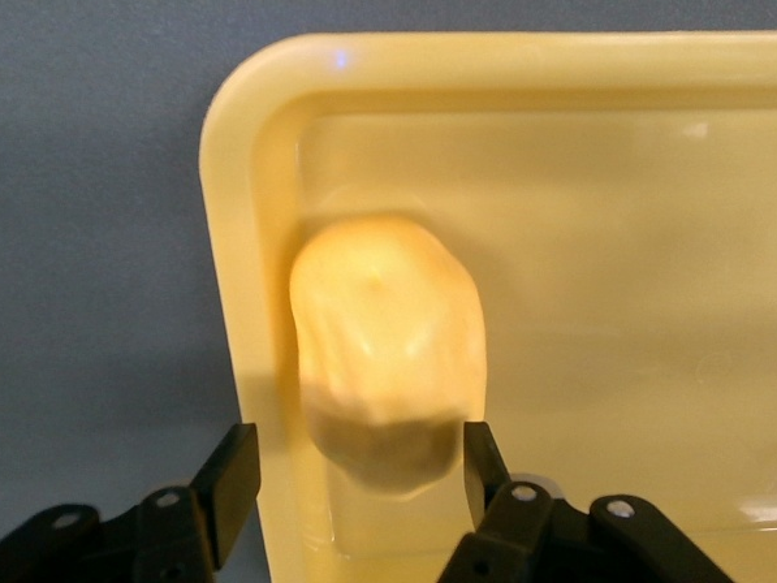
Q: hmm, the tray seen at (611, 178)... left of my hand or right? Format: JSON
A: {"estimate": "right"}
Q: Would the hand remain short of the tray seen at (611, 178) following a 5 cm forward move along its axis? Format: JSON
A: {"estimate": false}
